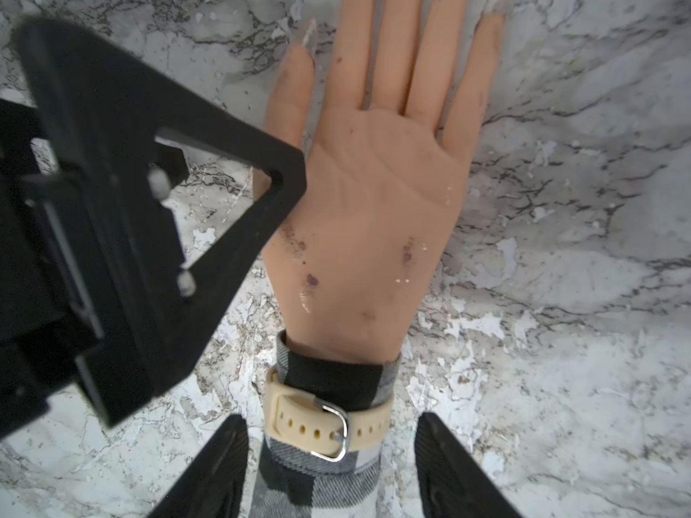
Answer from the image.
Guess how far the watch seen at (x=299, y=421) is from the lens.
Answer: roughly 11.8 centimetres
What depth would a depth sensor at the camera report for point (x=688, y=143)?
Answer: roughly 13.7 centimetres
distance camera point (x=399, y=234)
Answer: roughly 12.3 centimetres
Which one is less deep in the scene, point (x=156, y=286) or point (x=572, y=477)?
Answer: point (x=156, y=286)
